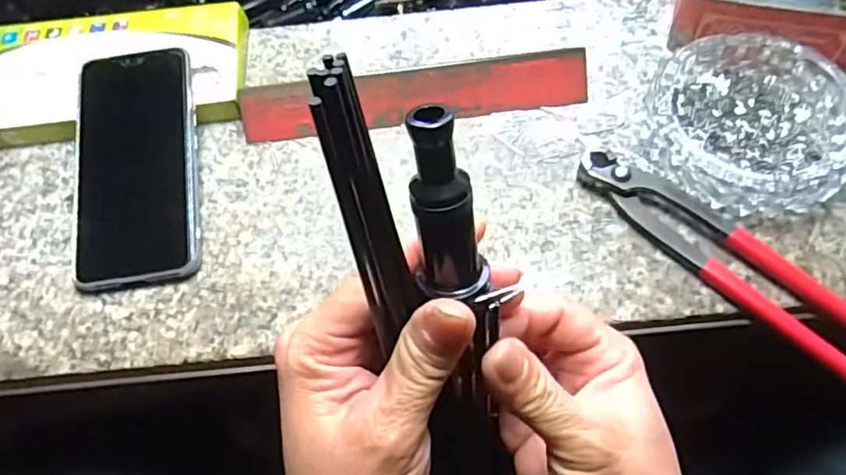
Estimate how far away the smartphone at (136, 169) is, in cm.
38.3
